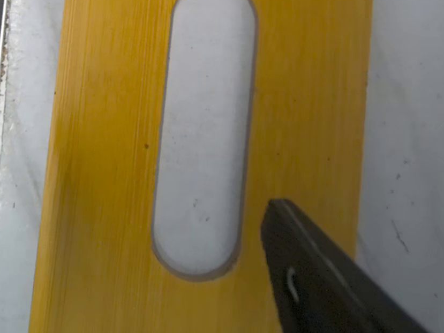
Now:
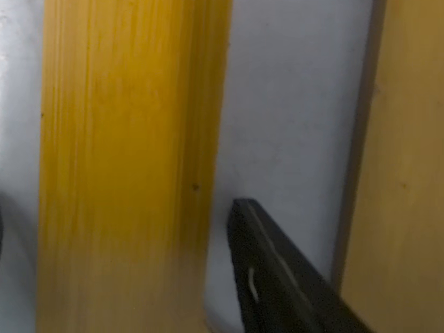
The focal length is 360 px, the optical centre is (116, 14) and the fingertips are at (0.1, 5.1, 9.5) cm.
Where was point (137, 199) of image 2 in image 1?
[110, 152]
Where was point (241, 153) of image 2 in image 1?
[176, 129]
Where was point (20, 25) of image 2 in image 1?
[46, 39]
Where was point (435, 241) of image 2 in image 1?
[302, 196]
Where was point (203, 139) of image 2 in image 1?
[151, 115]
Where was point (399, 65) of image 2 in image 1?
[268, 74]
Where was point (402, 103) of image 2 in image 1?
[274, 100]
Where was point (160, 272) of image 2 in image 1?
[123, 206]
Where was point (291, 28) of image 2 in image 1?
[206, 50]
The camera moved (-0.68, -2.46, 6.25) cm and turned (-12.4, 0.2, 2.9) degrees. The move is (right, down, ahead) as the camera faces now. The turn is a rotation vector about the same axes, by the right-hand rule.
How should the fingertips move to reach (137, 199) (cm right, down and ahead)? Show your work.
In image 1: (110, 152)
Lens distortion: small
Without the rotation = (110, 152) rotated by (12.4, -0.2, -2.9) degrees = (114, 68)
Parallax in y = 68 − 199 = -131 px
Pixels from centre = 68 − 14 = 54 px
Depth = (focal length × move down − pixels from centre × move ahead) / parallax = (360 × (-2.46) − 54 × 6.25) / (-131) = (-885.6 − 337.5) / (-131) = -1223.1 / (-131) = 9.3 cm
Right of the camera ≈ 0.6 cm
Down from the camera ≈ 4.5 cm
Offset = (right, down, depth) − fingertips = (0.6, 4.5, 9.3) − (0.1, 5.1, 9.5) = (0.5, -0.6, -0.2) cm
Between the fingers? yes
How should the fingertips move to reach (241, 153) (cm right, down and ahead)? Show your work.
In image 1: (176, 129)
Lens distortion: small
Without the rotation = (176, 129) rotated by (12.4, -0.2, -2.9) degrees = (176, 45)
Parallax in y = 45 − 153 = -108 px
Pixels from centre = 45 − 14 = 31 px
Depth = (focal length × move down − pixels from centre × move ahead) / parallax = (360 × (-2.46) − 31 × 6.25) / (-108) = (-885.6 − 193.75) / (-108) = -1079.35 / (-108) = 10.0 cm
Right of the camera ≈ 3.5 cm
Down from the camera ≈ 3.6 cm
Offset = (right, down, depth) − fingertips = (3.5, 3.6, 10.0) − (0.1, 5.1, 9.5) = (3.4, -1.5, 0.5) cm
Between the fingers? maybe
